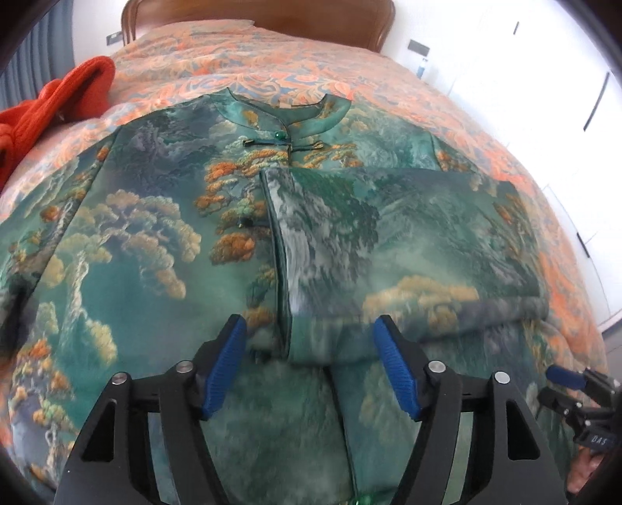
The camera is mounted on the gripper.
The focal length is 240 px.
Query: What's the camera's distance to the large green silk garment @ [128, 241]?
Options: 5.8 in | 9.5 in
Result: 5.8 in
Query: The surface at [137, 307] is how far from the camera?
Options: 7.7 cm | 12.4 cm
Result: 12.4 cm
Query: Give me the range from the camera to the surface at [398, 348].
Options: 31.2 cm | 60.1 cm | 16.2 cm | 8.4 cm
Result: 8.4 cm
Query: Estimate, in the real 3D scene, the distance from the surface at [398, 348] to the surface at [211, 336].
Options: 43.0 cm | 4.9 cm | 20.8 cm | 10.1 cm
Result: 10.1 cm
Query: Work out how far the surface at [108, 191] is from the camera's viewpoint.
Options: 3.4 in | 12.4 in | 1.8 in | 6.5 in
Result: 6.5 in
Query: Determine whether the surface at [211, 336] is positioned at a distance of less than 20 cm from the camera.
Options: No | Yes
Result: Yes
